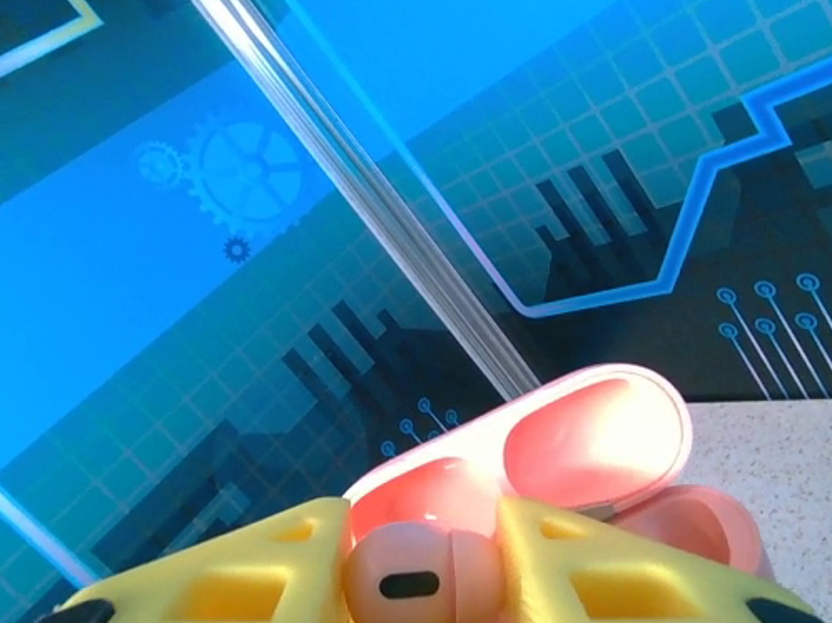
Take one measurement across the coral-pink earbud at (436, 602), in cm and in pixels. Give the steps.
Actual size ≈ 1.9 cm
Edges: (348, 602), (502, 602)
Size in the image = 502 − 348 = 154 px
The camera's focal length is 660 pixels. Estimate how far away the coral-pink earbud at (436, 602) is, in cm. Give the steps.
Depth = focal length × actual size ÷ size in the image = 660 × 1.9 ÷ 154 = 8.1 cm
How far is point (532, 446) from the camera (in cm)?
10.3
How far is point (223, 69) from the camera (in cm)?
75.9
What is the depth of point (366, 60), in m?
0.711
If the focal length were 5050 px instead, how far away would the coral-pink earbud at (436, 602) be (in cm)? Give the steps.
Depth = focal length × actual size ÷ size in the image = 5050 × 1.9 ÷ 154 = 62.3 cm
